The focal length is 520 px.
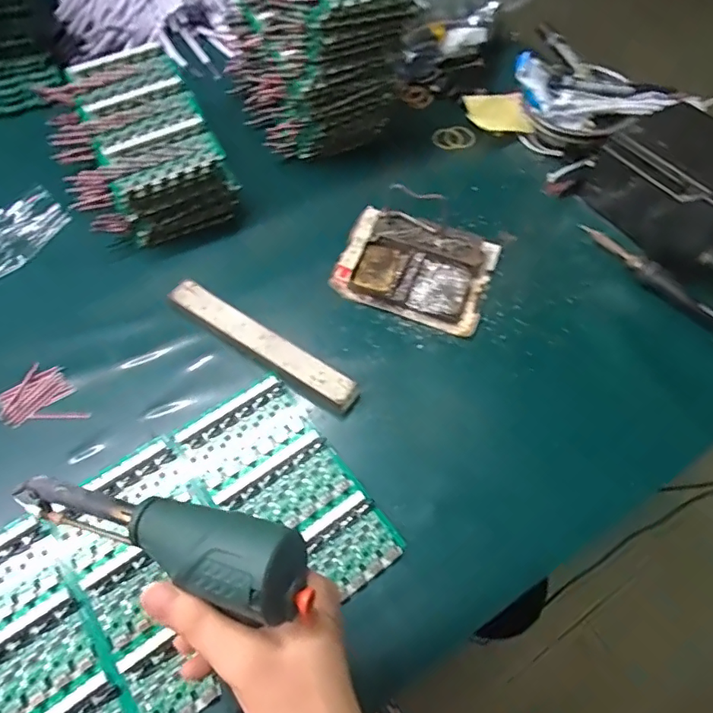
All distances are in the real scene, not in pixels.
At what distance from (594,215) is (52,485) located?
0.56m

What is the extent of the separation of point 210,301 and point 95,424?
0.478 feet

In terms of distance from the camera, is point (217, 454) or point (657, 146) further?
point (657, 146)

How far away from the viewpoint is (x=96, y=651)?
0.35 m

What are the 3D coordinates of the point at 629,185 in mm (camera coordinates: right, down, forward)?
(268, -168, 520)

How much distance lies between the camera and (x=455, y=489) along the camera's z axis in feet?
1.38

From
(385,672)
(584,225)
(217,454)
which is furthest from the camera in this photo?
(584,225)

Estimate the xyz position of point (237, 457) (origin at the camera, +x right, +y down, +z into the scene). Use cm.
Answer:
(-9.8, 8.3, 42.8)

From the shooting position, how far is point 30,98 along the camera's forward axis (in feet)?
2.05

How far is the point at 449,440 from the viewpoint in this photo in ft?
1.45

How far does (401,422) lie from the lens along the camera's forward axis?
1.474 ft

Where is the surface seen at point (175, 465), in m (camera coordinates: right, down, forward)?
(-0.146, 0.088, 0.420)

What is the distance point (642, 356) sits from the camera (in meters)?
0.48

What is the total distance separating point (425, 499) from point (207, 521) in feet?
0.67

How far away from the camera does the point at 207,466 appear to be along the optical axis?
1.386 feet

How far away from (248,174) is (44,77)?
0.29 meters

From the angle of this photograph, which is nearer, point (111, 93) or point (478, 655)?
point (111, 93)

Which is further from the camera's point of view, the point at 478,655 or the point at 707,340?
the point at 478,655

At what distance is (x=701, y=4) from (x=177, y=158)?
5.280 ft

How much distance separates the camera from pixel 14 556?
14.79 inches

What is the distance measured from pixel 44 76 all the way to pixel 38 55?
1.31 inches

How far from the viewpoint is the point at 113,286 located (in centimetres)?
50.7

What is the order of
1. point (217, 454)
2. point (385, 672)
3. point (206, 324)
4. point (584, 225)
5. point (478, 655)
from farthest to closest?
point (478, 655) > point (584, 225) > point (206, 324) > point (217, 454) > point (385, 672)
